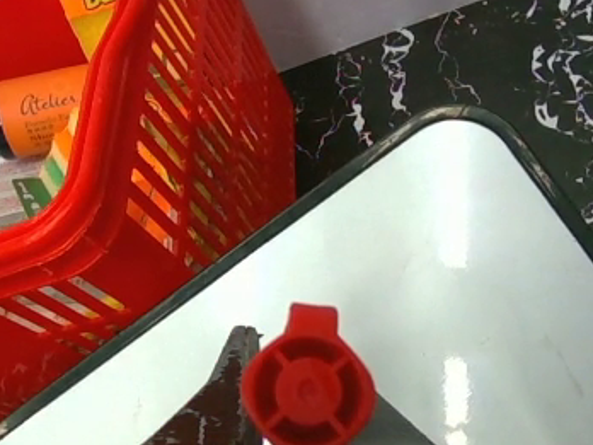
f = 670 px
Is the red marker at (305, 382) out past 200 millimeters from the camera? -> no
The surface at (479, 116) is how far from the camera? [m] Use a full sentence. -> Seen from the camera, the surface at (479, 116) lies at a depth of 0.217 meters.
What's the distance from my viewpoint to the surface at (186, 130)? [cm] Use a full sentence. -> From where the picture was taken, the surface at (186, 130) is about 32.9 centimeters away.
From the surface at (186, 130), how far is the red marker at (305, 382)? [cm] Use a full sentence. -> The direct distance between the surface at (186, 130) and the red marker at (305, 382) works out to 25.9 centimeters.
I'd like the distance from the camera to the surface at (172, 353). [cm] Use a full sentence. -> The distance from the camera to the surface at (172, 353) is 22.1 centimeters.
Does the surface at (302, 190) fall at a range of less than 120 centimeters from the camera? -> yes
